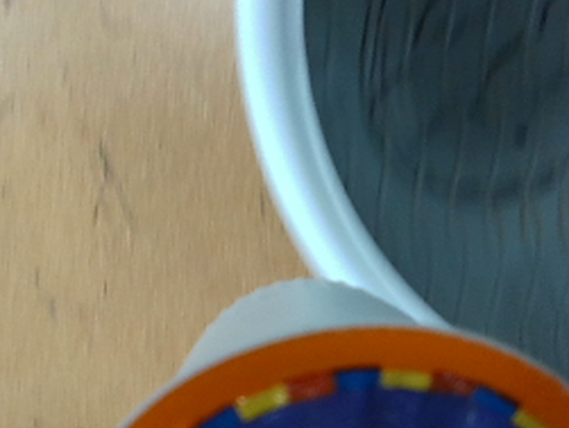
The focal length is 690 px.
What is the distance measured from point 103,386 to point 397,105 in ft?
1.251

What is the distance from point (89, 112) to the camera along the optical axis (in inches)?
15.52

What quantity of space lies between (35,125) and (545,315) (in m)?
0.307

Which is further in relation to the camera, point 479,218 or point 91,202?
point 91,202

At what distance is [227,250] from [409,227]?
23.5 centimetres

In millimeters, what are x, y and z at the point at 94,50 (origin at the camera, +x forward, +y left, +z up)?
(376, 104, 89)

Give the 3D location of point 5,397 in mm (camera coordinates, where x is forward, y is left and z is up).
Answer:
(517, 207, -136)

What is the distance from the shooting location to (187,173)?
1.323ft

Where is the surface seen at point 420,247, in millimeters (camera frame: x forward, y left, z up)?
(204, -40, -10)

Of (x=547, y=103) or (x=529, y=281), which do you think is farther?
(x=529, y=281)

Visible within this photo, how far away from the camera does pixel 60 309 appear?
46.8cm

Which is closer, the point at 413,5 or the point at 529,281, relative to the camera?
the point at 413,5

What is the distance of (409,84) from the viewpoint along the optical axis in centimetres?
18.2

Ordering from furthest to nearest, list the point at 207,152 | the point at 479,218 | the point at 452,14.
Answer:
the point at 207,152
the point at 479,218
the point at 452,14

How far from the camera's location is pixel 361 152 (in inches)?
7.56

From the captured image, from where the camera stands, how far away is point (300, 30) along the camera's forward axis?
0.178 m

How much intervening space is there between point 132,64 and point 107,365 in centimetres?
22.1

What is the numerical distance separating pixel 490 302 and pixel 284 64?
0.311 ft

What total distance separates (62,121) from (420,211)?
10.52 inches

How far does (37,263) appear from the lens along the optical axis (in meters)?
0.452

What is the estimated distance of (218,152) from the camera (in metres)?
0.394

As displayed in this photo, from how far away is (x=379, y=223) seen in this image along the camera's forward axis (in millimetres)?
202

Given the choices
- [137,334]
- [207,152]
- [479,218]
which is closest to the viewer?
[479,218]
